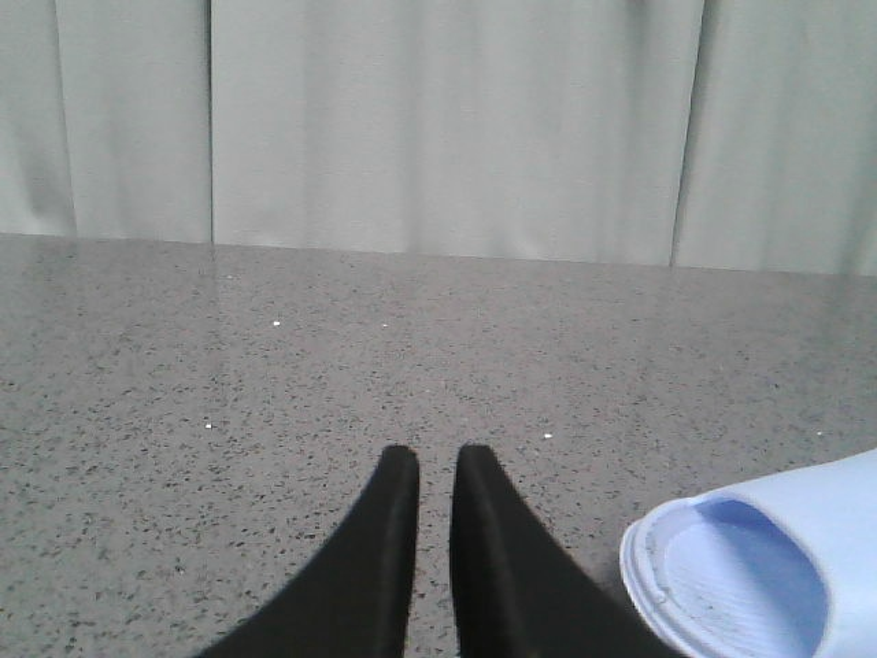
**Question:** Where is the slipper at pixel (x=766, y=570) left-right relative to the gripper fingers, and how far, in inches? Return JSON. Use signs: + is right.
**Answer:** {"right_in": 4}

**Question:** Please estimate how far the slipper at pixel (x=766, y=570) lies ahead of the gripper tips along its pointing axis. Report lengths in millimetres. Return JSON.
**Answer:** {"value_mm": 85}

